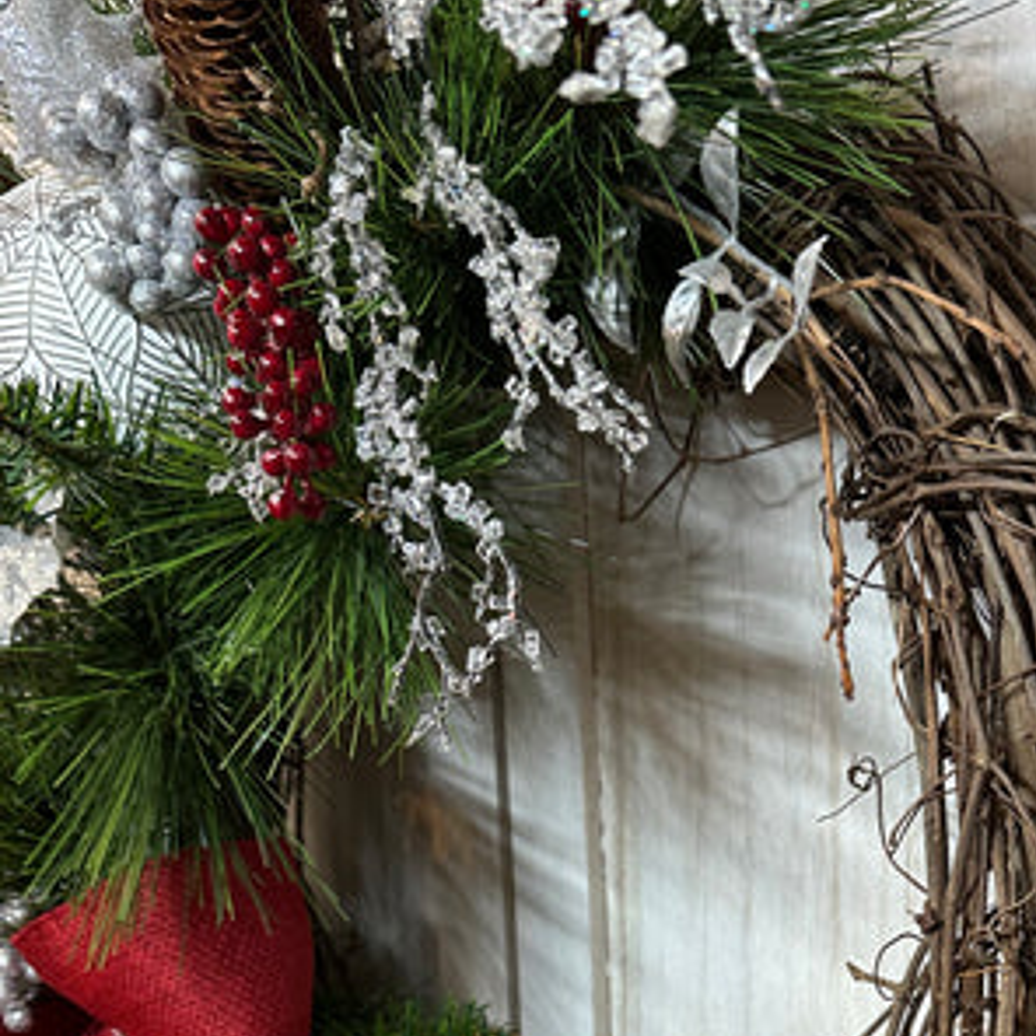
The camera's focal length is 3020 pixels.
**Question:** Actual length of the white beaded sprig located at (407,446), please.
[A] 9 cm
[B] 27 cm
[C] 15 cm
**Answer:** C

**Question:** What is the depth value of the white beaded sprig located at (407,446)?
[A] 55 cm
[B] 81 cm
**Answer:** B

